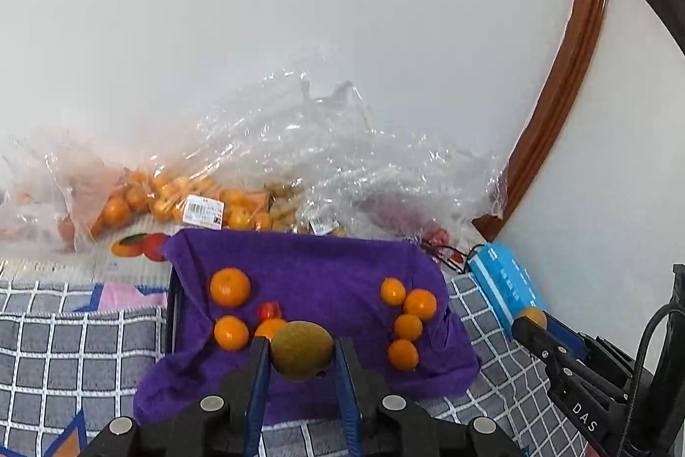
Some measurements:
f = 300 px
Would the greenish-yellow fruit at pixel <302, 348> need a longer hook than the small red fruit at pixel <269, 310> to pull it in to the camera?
no
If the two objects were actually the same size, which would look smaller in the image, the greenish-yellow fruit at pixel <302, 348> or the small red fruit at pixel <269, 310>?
the small red fruit
